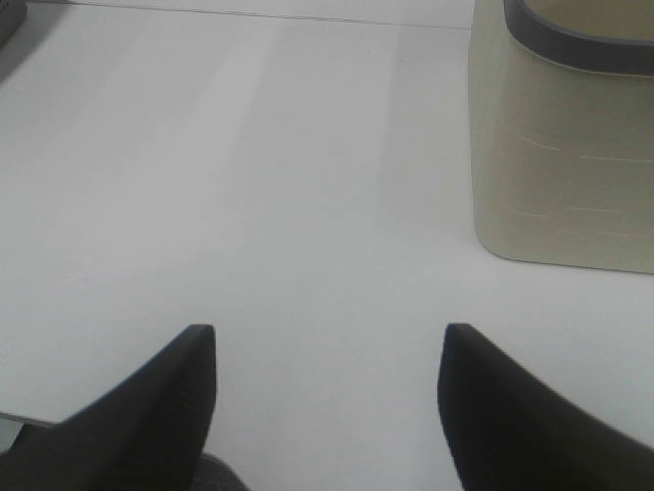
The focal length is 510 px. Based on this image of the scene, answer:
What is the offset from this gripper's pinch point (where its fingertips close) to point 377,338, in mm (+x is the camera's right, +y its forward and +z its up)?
(38, 267, -52)

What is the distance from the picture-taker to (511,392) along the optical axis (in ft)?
0.284

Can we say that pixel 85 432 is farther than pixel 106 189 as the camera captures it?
No

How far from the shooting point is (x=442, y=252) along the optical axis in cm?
43.9

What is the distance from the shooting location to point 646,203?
347 mm

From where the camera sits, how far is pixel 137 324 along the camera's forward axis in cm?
39.9

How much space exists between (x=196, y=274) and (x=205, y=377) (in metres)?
0.329

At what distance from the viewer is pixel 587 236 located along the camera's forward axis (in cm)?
38.6

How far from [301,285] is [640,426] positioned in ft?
0.835

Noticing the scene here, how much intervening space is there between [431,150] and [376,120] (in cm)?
7.4

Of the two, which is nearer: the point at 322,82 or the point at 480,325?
the point at 480,325

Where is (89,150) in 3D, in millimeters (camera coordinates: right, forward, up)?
(-244, 528, 79)

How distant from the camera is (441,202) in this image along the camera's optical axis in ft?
1.561

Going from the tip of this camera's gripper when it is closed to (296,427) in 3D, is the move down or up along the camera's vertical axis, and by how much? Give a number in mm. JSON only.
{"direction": "down", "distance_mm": 103}

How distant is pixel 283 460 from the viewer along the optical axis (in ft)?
1.090

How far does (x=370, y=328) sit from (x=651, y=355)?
202 mm

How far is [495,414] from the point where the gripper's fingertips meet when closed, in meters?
0.042

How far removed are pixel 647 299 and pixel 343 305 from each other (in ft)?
0.777

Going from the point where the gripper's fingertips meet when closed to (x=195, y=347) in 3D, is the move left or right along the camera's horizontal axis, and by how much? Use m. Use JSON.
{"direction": "left", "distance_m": 0.027}

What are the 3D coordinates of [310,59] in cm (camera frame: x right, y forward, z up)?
(-2.1, 62.9, 20.6)

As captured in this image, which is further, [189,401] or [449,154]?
[449,154]

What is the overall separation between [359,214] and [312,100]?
0.578 ft

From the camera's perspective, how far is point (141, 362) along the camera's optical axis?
0.379 meters

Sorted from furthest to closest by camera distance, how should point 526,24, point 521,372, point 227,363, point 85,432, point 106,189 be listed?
point 106,189
point 227,363
point 526,24
point 521,372
point 85,432

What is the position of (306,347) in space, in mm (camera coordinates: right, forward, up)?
(-16, 384, -90)

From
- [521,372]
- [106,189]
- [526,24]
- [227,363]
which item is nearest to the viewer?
[521,372]

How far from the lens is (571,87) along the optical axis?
0.944ft
